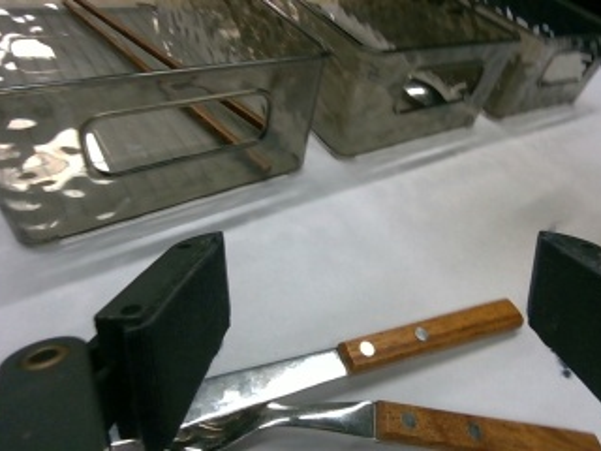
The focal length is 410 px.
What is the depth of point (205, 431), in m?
0.137
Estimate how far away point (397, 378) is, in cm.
17.4
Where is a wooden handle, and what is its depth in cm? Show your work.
Position in the image: (440, 333)
Edges: (426, 319), (434, 350)
Span in pixels = sqrt((434 - 426)^2 + (350 - 319)^2) = 32 px
Real span: about 1.4 cm
Distance = focal length * real span / span in pixels = 410 * 1.4 / 32 = 17.9 cm
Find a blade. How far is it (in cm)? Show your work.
Position in the image: (235, 389)
Edges: (255, 367), (265, 401)
Span in pixels = sqrt((265 - 255)^2 + (401 - 367)^2) = 35 px
Real span: about 1.3 cm
Distance = focal length * real span / span in pixels = 410 * 1.3 / 35 = 15.2 cm
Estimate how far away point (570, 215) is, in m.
0.292
